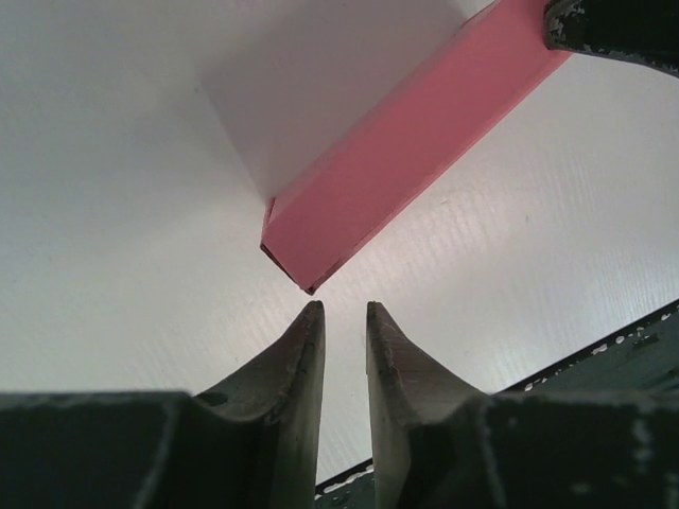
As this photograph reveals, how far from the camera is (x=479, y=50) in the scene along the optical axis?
0.14m

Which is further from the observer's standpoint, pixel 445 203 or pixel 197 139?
pixel 445 203

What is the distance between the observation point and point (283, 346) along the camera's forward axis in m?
0.10

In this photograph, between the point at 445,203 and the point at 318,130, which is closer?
the point at 318,130

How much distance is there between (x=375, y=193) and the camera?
0.14 m

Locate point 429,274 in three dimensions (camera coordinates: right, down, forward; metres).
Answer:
(0.049, 0.011, 0.251)

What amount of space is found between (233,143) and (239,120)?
1.1 cm

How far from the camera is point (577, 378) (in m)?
0.29

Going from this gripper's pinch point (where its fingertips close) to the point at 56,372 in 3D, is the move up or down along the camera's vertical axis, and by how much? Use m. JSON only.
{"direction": "down", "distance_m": 0.042}

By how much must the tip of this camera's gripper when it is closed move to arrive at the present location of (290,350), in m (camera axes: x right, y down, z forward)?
(-0.012, 0.003, -0.049)

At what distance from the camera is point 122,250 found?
0.719 feet

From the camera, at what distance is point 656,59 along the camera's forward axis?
0.383 feet

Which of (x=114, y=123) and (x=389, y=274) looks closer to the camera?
(x=114, y=123)

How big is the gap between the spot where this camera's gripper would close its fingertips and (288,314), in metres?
0.10

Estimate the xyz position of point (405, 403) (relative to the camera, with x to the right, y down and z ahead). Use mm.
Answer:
(10, 21, 65)

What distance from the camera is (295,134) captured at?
8.49 inches

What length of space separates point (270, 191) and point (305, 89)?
0.05m

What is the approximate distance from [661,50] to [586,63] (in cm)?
13.0

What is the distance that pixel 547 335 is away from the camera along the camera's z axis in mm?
277

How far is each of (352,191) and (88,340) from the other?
6.69 inches

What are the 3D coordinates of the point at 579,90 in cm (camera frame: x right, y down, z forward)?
(12.5, -8.5, 23.2)

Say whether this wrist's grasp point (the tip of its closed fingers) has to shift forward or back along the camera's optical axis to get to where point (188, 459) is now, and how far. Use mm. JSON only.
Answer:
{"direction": "back", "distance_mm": 114}

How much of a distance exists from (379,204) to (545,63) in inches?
2.62

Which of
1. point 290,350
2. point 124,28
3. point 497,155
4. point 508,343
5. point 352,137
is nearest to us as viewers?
point 290,350

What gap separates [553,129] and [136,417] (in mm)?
252

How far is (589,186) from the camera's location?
0.25 metres

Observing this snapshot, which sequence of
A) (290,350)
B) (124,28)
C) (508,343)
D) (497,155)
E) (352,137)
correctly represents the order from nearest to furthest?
(290,350) → (352,137) → (124,28) → (497,155) → (508,343)
